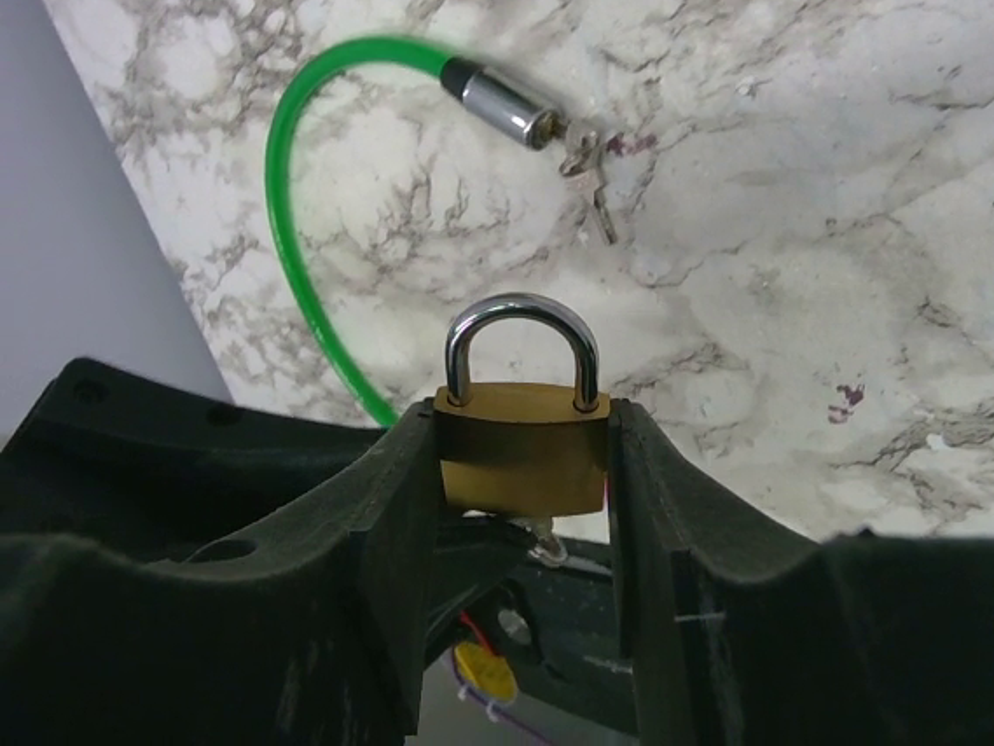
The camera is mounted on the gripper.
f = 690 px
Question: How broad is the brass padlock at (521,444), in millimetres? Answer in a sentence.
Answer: The real-world width of the brass padlock at (521,444) is close to 35 mm.

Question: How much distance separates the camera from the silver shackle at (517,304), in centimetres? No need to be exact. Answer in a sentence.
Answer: In camera coordinates, the silver shackle at (517,304) has a depth of 13 cm.

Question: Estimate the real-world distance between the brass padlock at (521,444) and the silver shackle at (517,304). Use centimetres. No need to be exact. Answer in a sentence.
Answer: The vector from the brass padlock at (521,444) to the silver shackle at (517,304) has a length of 3 cm.

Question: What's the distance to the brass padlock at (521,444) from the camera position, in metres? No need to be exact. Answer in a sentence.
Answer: The camera sees the brass padlock at (521,444) at a depth of 0.14 m.

